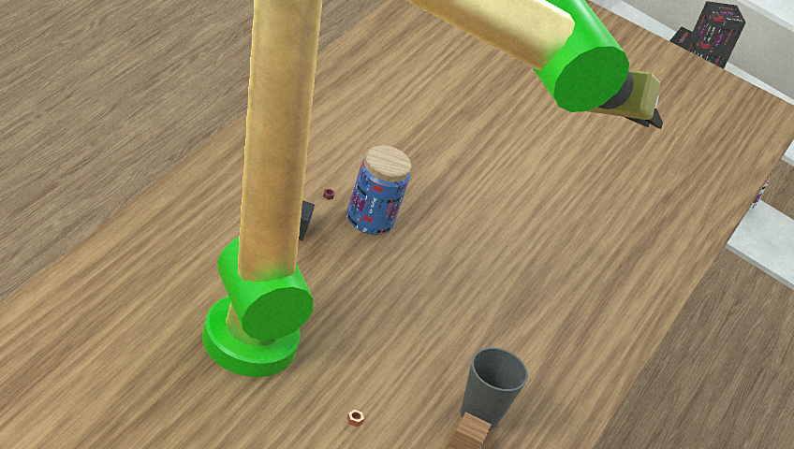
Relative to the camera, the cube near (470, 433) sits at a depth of 2.08m.
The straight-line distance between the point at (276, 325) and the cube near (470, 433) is 0.30m.
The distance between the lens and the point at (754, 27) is 4.44m.
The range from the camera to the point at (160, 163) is 3.57m.
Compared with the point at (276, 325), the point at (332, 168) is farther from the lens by 0.42m.
